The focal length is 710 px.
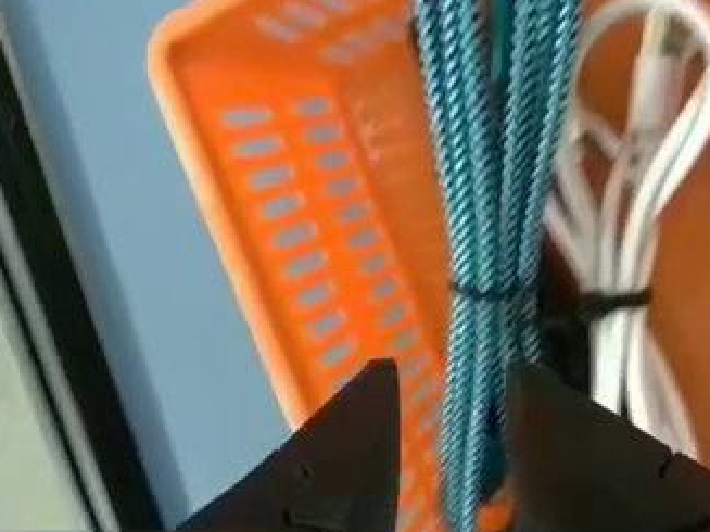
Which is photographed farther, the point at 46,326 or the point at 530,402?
the point at 46,326

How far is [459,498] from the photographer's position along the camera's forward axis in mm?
136

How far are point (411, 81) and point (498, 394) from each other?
8.2 centimetres

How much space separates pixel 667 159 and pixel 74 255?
0.187 meters

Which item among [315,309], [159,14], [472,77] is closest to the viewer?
[472,77]

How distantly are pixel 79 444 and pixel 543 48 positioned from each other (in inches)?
7.81

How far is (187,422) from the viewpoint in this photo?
23.4 centimetres

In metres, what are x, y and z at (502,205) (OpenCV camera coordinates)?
(0.026, -0.010, 0.120)

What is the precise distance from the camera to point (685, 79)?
131mm

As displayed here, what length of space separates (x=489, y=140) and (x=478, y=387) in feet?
0.152

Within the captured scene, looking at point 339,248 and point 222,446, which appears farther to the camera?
point 222,446

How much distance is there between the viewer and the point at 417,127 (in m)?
0.176

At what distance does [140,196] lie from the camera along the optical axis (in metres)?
0.220

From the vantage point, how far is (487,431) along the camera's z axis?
0.444ft

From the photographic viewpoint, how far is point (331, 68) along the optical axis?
167 millimetres

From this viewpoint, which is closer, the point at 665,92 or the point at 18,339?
the point at 665,92

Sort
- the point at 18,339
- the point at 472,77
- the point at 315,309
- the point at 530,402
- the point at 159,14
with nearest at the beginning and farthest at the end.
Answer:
1. the point at 530,402
2. the point at 472,77
3. the point at 315,309
4. the point at 159,14
5. the point at 18,339

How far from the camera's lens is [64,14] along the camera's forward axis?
0.215m

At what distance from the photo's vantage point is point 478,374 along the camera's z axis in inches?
5.15

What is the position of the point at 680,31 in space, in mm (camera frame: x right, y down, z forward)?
(60, -43, 125)

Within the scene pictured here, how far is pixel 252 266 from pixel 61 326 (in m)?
0.118

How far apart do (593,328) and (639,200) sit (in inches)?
1.10

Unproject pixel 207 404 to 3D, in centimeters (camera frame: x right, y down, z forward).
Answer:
(-4.7, 4.5, 22.8)
